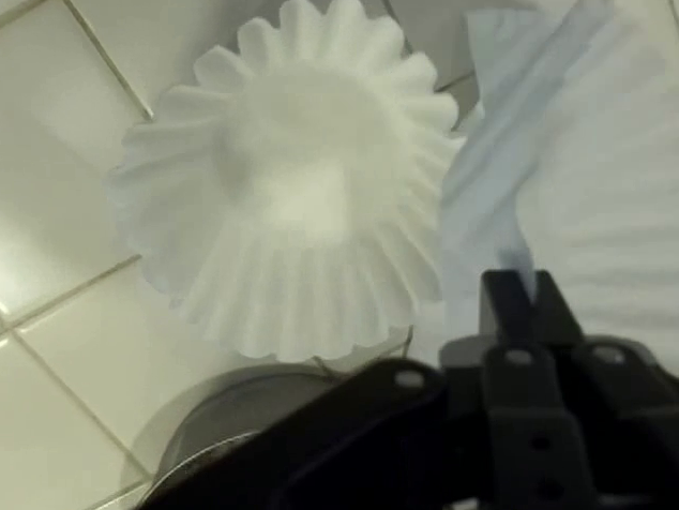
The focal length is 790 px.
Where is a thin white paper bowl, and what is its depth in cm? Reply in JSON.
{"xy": [275, 177], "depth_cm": 35.9}
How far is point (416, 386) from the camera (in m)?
0.118
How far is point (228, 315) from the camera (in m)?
0.339
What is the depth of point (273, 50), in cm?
30.4
